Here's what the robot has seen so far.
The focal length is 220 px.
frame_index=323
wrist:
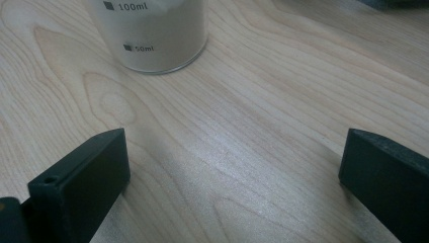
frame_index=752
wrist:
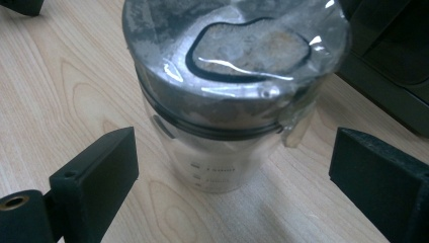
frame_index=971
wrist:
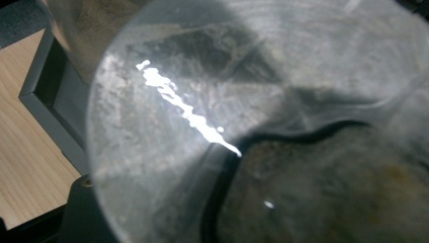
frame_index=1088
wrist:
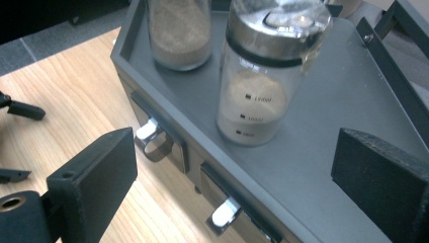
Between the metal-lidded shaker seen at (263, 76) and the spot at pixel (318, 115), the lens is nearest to the metal-lidded shaker seen at (263, 76).
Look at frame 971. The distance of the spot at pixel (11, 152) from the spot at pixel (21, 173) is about 0.032 m.
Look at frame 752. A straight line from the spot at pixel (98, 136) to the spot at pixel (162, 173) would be 0.052 m long.
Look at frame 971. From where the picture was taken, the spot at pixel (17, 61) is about 0.321 m away.
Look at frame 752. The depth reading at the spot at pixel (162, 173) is 0.140 m.
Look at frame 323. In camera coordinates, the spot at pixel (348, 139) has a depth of 0.077 m.
